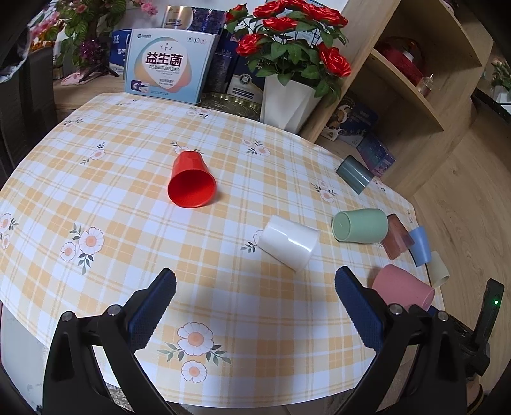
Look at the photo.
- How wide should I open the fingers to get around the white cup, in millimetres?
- 67 millimeters
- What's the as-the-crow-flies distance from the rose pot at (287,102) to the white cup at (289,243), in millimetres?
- 386 millimeters
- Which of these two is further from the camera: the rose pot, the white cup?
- the rose pot
